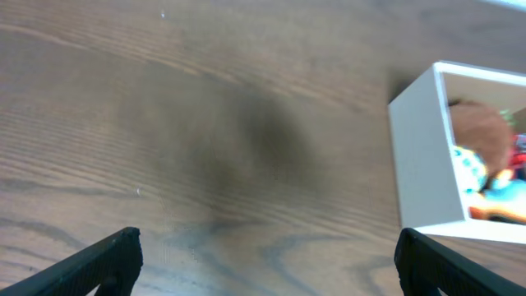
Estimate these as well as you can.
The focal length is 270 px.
range to the container seen at (419,156) from gripper tips: 28.5 cm
